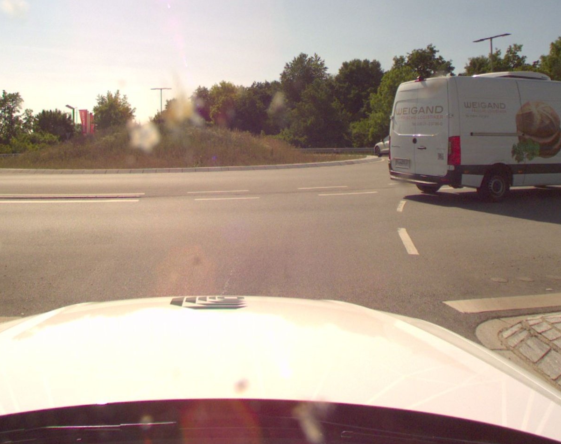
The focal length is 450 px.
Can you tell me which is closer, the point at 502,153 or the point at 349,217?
the point at 349,217

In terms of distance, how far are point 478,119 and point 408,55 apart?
2361 inches

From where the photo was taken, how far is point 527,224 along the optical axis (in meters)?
7.97

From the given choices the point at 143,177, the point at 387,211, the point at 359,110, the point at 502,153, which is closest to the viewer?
the point at 387,211

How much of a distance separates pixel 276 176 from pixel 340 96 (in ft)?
184

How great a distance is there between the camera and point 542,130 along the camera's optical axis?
10.6m

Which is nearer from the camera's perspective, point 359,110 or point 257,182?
point 257,182

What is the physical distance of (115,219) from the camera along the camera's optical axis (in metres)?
7.64

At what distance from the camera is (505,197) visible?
10.9 meters

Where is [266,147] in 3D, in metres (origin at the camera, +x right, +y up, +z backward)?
(-0.85, 4.05, -25.40)

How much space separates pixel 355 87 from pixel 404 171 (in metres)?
59.1

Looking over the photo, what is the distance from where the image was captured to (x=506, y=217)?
8.49 metres

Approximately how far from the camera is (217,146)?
24.2 metres

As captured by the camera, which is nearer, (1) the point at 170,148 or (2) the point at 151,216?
(2) the point at 151,216

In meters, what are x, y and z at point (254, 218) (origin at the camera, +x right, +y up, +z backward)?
(-0.48, 0.08, -8.06)

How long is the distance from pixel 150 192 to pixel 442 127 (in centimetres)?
677

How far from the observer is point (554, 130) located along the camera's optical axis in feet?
35.4

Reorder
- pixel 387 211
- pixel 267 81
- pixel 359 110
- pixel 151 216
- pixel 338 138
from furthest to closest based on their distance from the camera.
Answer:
pixel 267 81 > pixel 359 110 > pixel 338 138 > pixel 387 211 > pixel 151 216

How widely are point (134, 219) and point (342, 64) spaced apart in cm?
6713

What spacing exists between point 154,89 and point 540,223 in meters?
48.9

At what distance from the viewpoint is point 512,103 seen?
33.5ft

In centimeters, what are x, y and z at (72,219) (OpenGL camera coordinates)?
(-367, -1, -765)

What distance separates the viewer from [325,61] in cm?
7284
